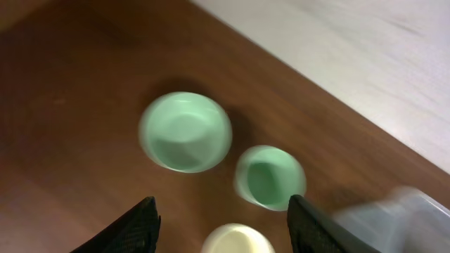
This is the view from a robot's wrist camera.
(1) In which horizontal direction in the image should the gripper be moved to increase its clearance from the cup?
[A] left [B] right
Solution: [A] left
(2) State whether the pale green bowl at [185, 127] appears to the left or right of the gripper in the photo.
[A] right [B] left
Solution: [B] left
(3) Judging by the image, which way, down or up, should the pale green bowl at [185, 127] go to reach the cup?
[A] up [B] down
Solution: [B] down
(4) Is the gripper's fingertip position past the pale green bowl at [185, 127] after moving 410 millimeters forward?
[A] Yes [B] No
Solution: [A] Yes
